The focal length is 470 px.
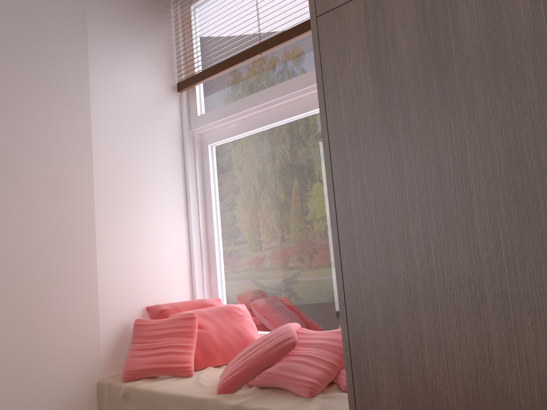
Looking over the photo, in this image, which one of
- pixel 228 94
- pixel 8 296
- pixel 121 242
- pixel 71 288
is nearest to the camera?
pixel 8 296

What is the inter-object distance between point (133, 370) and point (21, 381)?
0.48 metres

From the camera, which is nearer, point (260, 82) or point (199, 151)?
point (260, 82)

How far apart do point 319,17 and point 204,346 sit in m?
1.59

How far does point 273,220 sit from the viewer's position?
257 cm

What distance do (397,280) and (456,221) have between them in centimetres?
23

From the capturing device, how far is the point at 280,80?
250cm

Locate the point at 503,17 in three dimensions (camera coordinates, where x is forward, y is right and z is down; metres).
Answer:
(1.17, 0.57, -0.46)

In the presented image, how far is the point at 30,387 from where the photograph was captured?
2.12 metres

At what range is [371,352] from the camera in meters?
1.37

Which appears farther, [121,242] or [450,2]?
[121,242]

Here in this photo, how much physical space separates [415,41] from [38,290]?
1924 mm

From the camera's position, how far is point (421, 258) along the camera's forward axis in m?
1.28

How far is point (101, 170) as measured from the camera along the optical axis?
2464mm

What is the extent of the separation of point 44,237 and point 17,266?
0.56ft

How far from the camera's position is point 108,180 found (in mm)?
2486

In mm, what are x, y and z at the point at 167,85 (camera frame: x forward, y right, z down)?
(2882, -642, -726)

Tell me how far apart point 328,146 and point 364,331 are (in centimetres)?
57

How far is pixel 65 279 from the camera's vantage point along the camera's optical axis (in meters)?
2.27

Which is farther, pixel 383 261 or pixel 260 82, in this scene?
pixel 260 82

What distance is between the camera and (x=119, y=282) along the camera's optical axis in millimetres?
2450

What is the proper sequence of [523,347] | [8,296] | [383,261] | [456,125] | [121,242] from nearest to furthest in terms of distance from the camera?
[523,347] < [456,125] < [383,261] < [8,296] < [121,242]

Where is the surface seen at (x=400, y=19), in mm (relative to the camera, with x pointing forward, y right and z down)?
(1348, 361, -528)
